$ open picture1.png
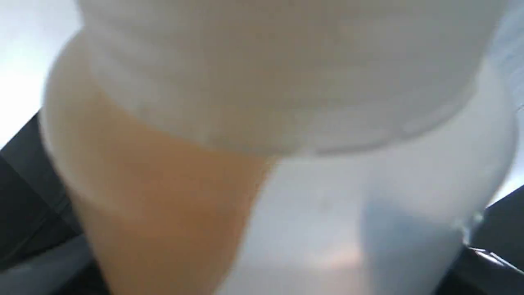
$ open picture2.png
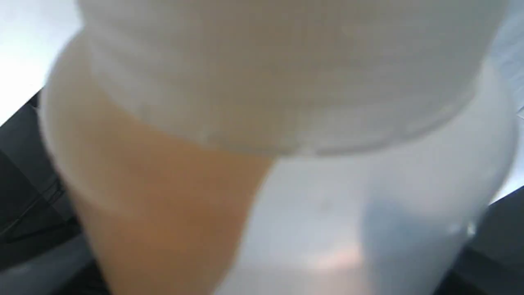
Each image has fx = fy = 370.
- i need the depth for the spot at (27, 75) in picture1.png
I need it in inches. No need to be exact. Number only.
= 12
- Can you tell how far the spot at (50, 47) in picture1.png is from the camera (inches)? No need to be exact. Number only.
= 12
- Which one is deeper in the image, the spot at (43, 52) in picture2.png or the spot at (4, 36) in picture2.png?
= spot at (43, 52) in picture2.png
